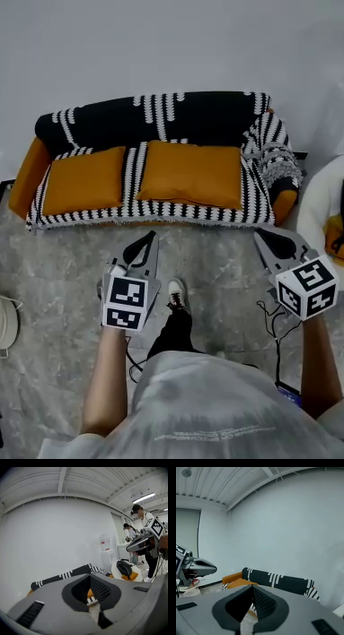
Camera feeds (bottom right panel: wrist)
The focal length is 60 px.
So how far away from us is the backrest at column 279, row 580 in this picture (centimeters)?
~100.6cm
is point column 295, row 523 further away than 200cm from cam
No
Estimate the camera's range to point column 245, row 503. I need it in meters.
~1.600m
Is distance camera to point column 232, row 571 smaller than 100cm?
No
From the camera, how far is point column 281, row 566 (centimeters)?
~106.9cm
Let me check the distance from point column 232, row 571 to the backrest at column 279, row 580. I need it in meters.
~1.613m
